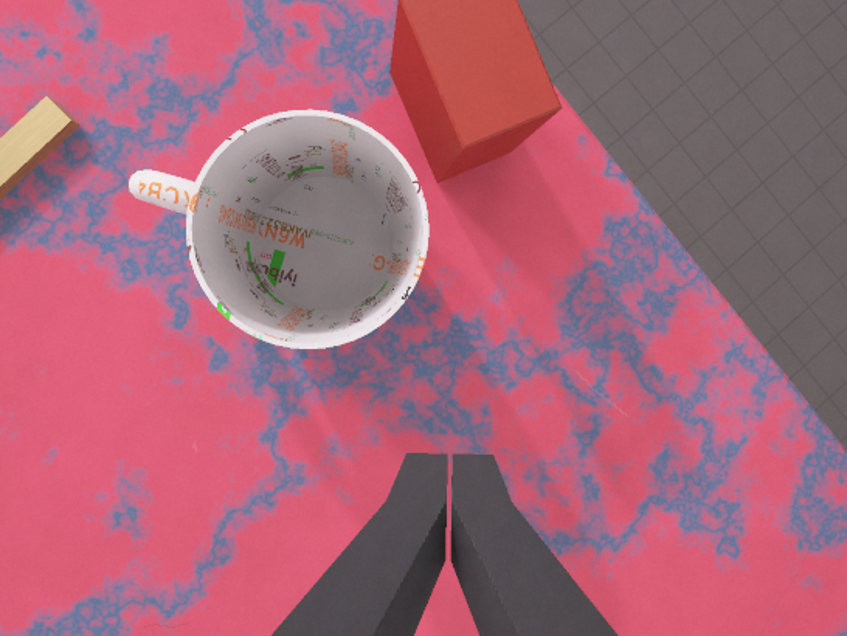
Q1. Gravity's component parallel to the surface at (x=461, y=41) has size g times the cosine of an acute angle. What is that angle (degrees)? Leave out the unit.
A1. 90

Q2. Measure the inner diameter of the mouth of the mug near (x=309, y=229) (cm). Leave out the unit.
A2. 7

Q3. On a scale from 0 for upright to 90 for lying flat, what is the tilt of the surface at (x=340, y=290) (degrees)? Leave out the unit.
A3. 90

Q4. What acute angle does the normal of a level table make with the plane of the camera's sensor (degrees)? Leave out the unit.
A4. 85

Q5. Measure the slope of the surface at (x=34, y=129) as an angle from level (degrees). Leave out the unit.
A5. 0

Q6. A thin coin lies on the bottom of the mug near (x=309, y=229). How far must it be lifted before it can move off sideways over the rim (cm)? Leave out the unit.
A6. 9

